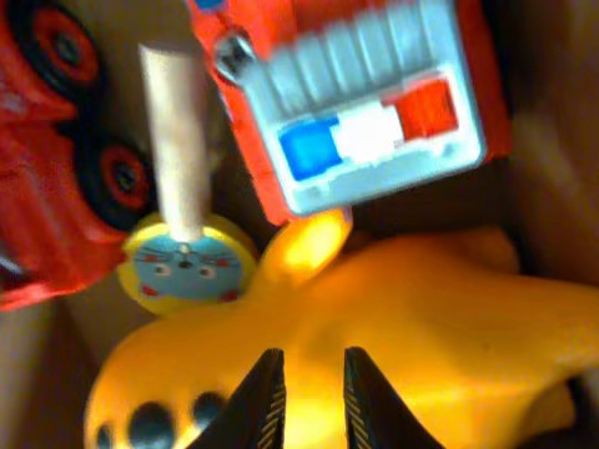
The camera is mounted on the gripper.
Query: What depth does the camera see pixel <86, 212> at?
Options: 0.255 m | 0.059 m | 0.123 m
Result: 0.123 m
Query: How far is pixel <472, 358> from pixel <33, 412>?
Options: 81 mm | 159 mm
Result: 159 mm
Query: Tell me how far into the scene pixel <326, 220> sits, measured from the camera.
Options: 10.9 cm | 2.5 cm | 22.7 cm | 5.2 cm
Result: 10.9 cm
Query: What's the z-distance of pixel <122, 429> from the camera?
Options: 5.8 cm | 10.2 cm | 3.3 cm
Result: 10.2 cm
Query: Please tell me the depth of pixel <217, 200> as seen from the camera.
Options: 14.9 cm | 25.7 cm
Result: 14.9 cm
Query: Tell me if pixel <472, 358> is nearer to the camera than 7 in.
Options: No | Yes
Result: Yes
